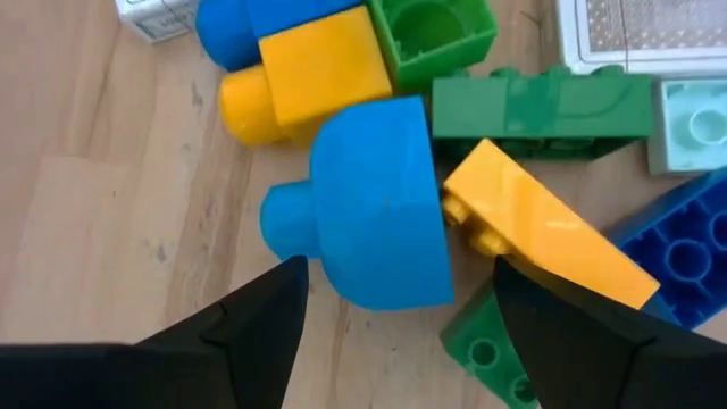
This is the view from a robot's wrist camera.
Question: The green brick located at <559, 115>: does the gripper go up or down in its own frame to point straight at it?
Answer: up

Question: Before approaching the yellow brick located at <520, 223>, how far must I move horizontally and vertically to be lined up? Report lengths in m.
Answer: right by 0.034, then up by 0.014

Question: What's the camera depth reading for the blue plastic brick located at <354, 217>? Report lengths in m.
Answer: 0.110

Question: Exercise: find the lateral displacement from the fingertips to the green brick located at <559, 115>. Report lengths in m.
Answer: right by 0.048

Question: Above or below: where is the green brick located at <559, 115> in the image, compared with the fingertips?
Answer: above

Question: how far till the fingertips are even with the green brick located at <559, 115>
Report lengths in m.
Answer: 0.017

